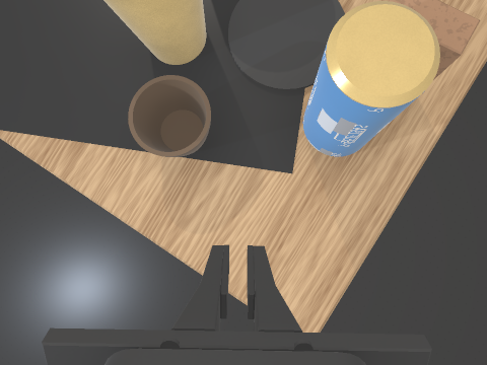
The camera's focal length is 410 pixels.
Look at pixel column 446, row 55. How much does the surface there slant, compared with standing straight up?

about 0 degrees

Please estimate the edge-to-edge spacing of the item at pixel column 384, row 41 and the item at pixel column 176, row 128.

about 6.6 centimeters

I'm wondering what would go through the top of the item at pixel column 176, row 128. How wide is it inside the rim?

about 5.1 centimeters

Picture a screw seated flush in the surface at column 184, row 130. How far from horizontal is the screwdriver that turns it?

about 90 degrees

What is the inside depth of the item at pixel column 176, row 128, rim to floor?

about 4.3 centimeters

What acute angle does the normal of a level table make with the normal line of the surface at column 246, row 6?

about 0 degrees

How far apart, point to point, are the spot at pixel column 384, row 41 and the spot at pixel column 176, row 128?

about 17.8 centimeters

